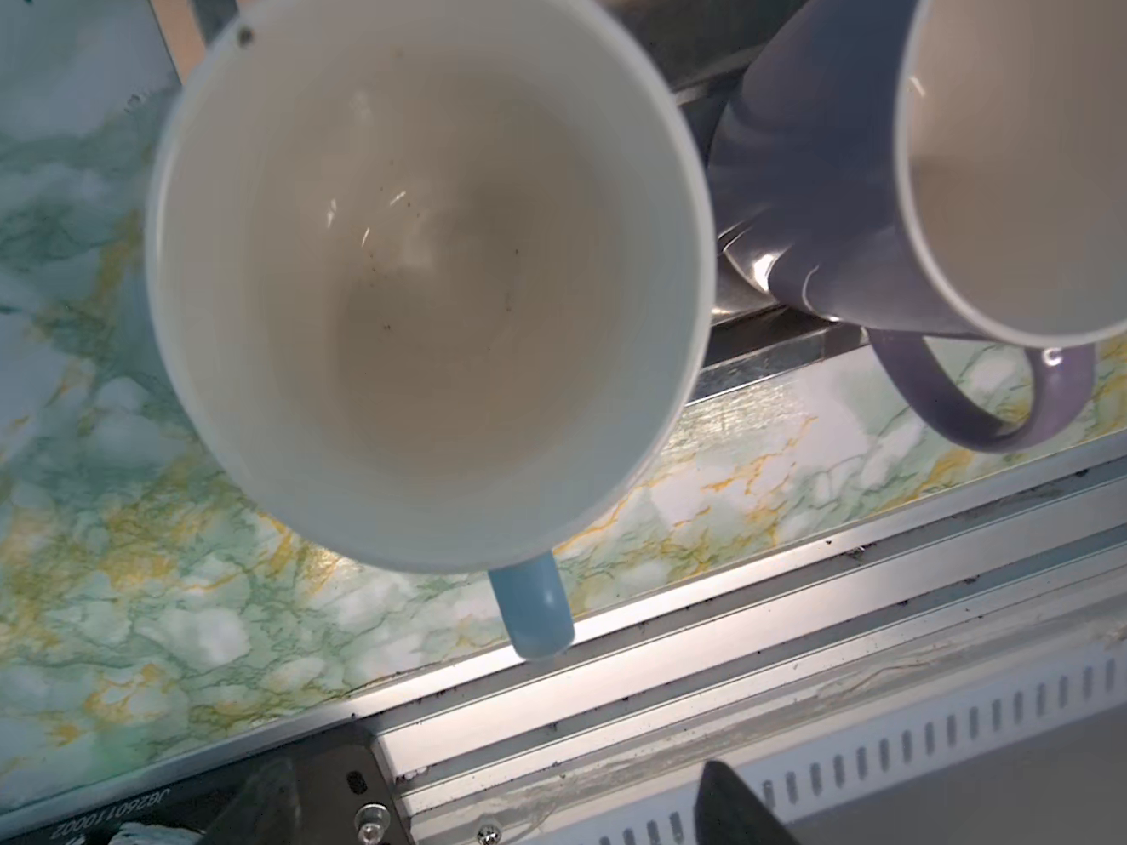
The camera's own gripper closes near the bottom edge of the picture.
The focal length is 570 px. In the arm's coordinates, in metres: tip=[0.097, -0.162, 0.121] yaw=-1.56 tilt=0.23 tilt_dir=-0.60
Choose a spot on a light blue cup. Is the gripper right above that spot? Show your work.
Light blue cup: pixel (429, 282)
Going straight down, the gripper lands at: (443, 521)
Offset right in the image ≈ -0.003 m
Offset up in the image ≈ 0.077 m
Image right, in the arm's axes = (cos(yaw), sin(yaw)) = (cos(-1.56), sin(-1.56)) = (0.011, -1.000)
Image up, in the arm's axes = (-sin(yaw), cos(yaw)) = (1.000, 0.011)
Move = offset right × image right + offset up × image up = -0.003 × (0.011, -1.000) + 0.077 × (1.000, 0.011) = (0.077, 0.004) m
Goal = tip + move = (0.097, -0.162) + (0.077, 0.004) = (0.174, -0.158) m
Distance to move = √(0.077² + 0.004²) = 0.077 m
Lined up (within 0.02 m)? 0.077 ≥ 0.02, so no
